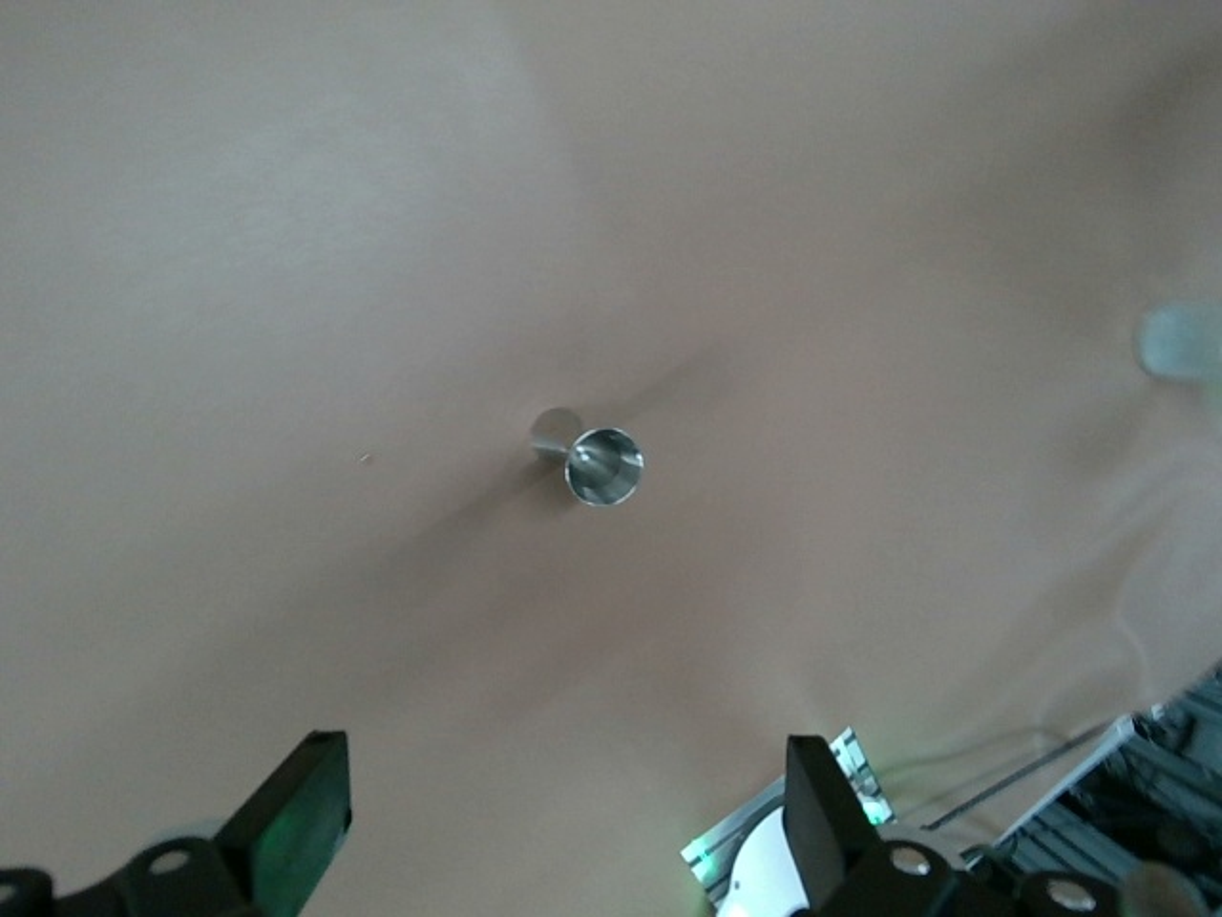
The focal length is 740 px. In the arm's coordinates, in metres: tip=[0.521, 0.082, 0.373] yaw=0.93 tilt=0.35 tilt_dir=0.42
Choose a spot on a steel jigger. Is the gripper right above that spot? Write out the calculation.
Steel jigger: pixel (602, 465)
Where the gripper would land: (437, 427)
Offset right in the image ≈ 0.094 m
Offset up in the image ≈ -0.016 m
Image right, in the arm's axes = (cos(yaw), sin(yaw)) = (cos(0.93), sin(0.93)) = (0.598, 0.802)
Image up, in the arm's axes = (-sin(yaw), cos(yaw)) = (-0.802, 0.598)
Move = offset right * image right + offset up * image up = 0.094 * (0.598, 0.802) + (-0.016) * (-0.802, 0.598) = (0.069, 0.066) m
Target = tip + move = (0.521, 0.082) + (0.069, 0.066) = (0.590, 0.148) m
Length of the move = sqrt(0.069^2 + 0.066^2) = 0.095 m
Lined up (within 0.02 m)? 0.095 >= 0.02, so no
